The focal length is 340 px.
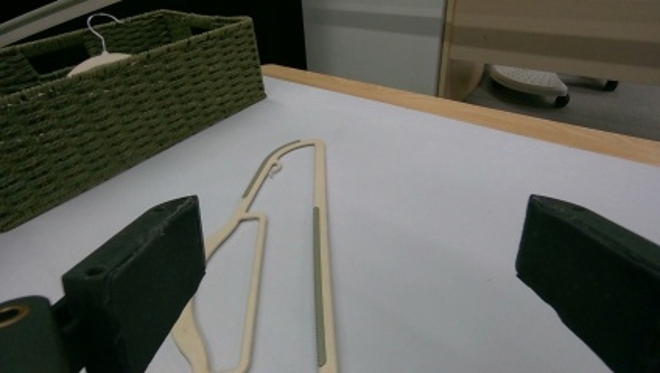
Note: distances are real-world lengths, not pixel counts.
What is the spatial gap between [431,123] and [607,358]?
39.1 cm

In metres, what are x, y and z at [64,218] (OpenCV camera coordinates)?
(-0.278, 0.034, 0.352)

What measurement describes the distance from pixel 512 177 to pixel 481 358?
0.195m

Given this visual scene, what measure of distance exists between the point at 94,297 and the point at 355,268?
0.740 feet

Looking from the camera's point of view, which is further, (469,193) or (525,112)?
(525,112)

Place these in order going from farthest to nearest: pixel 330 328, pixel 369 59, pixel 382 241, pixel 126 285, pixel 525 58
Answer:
pixel 369 59, pixel 525 58, pixel 382 241, pixel 330 328, pixel 126 285

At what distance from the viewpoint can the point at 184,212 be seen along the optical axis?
0.081 m

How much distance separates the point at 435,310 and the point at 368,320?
1.85 inches

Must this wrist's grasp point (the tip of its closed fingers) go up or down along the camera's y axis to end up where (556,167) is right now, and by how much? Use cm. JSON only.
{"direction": "up", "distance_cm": 2.6}

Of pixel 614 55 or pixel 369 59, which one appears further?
pixel 369 59

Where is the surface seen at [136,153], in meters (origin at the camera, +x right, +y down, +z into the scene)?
(-0.239, -0.041, 0.416)

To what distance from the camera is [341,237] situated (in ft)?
0.972

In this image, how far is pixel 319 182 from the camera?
35.7 centimetres

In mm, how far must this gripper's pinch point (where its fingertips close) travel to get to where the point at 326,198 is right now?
227

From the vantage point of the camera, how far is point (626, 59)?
108.6 centimetres

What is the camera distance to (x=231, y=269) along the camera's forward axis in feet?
0.914

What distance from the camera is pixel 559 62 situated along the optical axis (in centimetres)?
120.1

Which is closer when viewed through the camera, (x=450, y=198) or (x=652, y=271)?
(x=652, y=271)

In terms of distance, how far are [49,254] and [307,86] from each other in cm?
41.6

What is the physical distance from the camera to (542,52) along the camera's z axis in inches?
47.92

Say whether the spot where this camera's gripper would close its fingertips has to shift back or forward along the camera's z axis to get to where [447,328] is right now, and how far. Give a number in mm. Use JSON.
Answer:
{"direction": "forward", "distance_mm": 110}

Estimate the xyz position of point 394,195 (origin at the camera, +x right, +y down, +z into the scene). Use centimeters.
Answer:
(6.4, 0.9, 33.3)

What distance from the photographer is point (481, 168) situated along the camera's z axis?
1.152 feet

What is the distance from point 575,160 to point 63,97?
0.531 meters

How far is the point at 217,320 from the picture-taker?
243 millimetres

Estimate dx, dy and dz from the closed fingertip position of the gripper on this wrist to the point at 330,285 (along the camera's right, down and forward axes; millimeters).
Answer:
(-8, 69, 146)

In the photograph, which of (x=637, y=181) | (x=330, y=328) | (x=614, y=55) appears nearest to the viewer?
(x=330, y=328)
